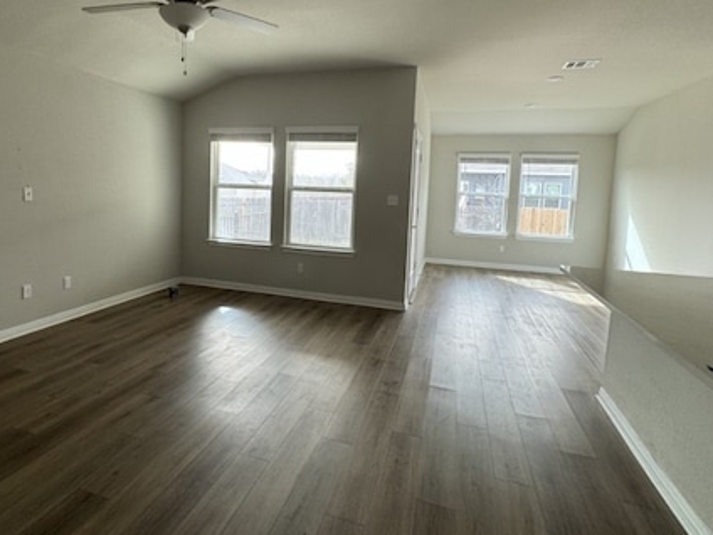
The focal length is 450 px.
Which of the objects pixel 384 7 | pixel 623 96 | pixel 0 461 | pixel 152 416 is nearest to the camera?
pixel 0 461

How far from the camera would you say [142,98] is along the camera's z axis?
16.7 feet

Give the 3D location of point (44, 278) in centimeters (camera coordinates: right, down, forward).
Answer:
(-300, 10, 401)

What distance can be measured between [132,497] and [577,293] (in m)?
6.53

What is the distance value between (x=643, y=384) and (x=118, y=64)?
5113mm

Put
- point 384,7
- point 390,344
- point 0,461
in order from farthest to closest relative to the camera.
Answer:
1. point 390,344
2. point 384,7
3. point 0,461

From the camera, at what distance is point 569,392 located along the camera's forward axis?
348cm

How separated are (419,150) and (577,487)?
4538 mm

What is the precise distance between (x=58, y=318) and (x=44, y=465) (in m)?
2.59

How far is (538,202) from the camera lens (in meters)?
8.73

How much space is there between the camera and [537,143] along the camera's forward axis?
8.57 metres

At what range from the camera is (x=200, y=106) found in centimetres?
581

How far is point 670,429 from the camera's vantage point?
93.5 inches

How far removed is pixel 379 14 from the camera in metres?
3.57

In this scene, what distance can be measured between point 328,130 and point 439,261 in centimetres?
453

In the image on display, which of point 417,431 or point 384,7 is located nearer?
point 417,431

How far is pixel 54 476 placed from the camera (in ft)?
6.60

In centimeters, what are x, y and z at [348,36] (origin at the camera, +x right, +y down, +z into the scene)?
(-9, -211, 409)

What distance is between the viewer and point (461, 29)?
12.7ft

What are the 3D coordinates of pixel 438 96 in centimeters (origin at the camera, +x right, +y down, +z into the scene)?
(110, -242, 651)

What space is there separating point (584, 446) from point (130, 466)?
8.05 ft

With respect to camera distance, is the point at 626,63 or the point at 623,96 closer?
the point at 626,63
